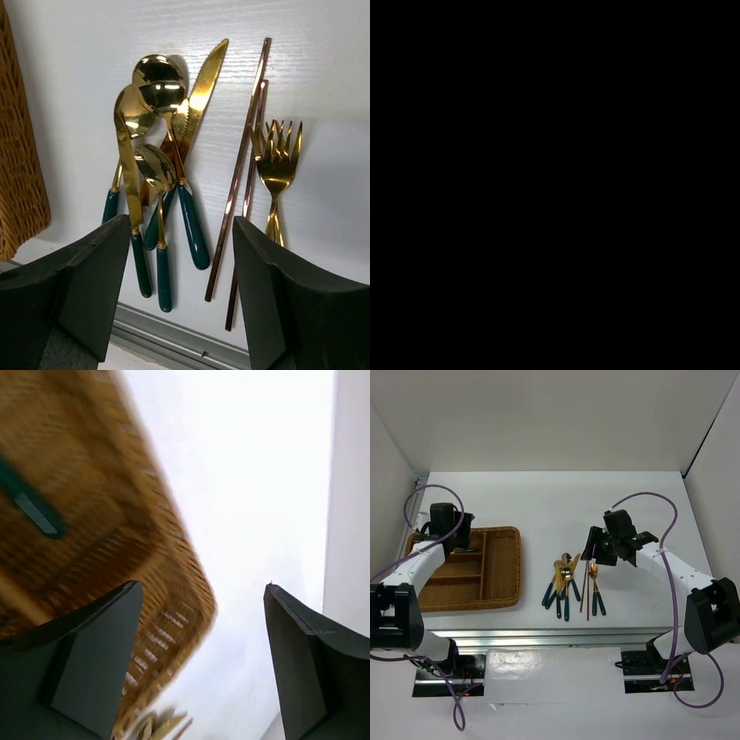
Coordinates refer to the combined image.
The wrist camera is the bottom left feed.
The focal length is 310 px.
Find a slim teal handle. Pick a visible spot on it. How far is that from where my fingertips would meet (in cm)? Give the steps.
Where the fingertips would meet: at (200, 589), depth ~ 14.9 cm
Slim teal handle: at (10, 483), depth ~ 17.9 cm
Forward = object depth - fingertip depth = 17.9 - 14.9 = 3.0 cm
Right of the fingertips ~ -11.3 cm
Down from the fingertips ~ -5.8 cm
Straight-line distance = sqrt(forward**2 + right**2 + down**2) = sqrt(3.0**2 + (-11.3)**2 + (-5.8)**2) = 13.1 cm
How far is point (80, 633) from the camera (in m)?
0.085
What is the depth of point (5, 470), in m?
0.175
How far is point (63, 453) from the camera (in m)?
0.194
